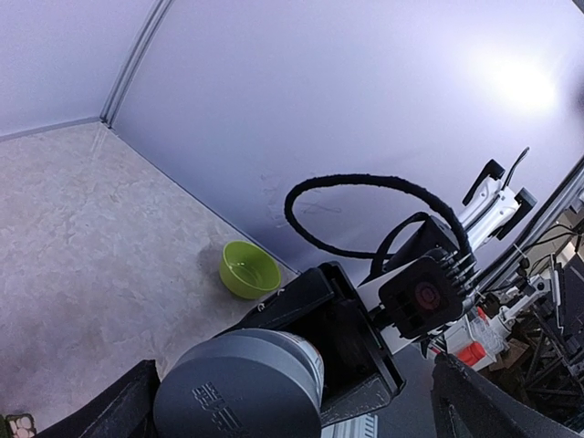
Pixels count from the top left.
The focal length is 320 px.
the spot at (322, 283) depth from viewpoint: 18.4 cm
the spot at (421, 321) camera depth: 15.0 cm
camera depth of the spot at (110, 209): 49.2 cm
deeper object, the spot at (544, 377) vs the spot at (483, 146): the spot at (544, 377)
farther item, the spot at (145, 268) vs the spot at (422, 42): the spot at (422, 42)
